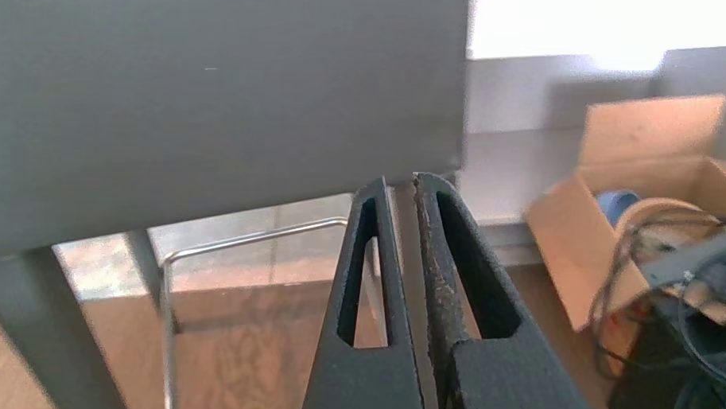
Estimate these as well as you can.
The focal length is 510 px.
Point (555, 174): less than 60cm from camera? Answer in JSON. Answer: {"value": false}
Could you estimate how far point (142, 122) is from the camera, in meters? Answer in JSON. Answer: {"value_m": 0.325}
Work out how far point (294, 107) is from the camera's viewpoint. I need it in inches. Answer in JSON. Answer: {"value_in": 13.5}
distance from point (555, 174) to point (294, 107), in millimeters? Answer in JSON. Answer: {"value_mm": 851}
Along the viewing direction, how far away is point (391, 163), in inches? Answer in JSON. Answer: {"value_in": 14.9}
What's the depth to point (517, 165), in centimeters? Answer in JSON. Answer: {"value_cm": 110.6}
